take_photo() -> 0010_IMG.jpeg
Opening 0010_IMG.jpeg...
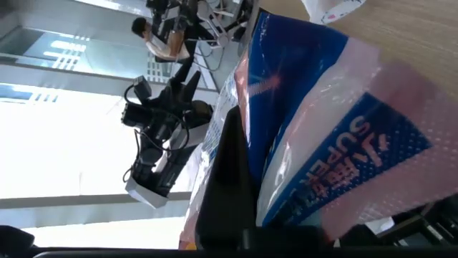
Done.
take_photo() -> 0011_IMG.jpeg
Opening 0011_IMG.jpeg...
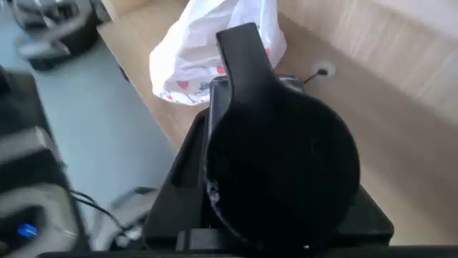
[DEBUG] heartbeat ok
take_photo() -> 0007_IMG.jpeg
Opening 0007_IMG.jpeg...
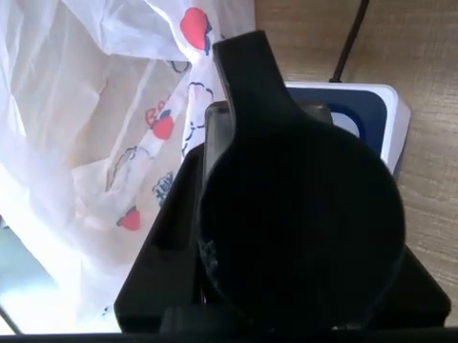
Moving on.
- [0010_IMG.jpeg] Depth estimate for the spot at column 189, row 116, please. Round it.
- 59 cm
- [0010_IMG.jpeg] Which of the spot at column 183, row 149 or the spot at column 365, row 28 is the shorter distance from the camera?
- the spot at column 365, row 28
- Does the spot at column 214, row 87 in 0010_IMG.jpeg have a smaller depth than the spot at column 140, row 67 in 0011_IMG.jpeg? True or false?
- false
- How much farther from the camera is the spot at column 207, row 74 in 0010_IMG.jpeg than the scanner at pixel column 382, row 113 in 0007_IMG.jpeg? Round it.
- 336 cm
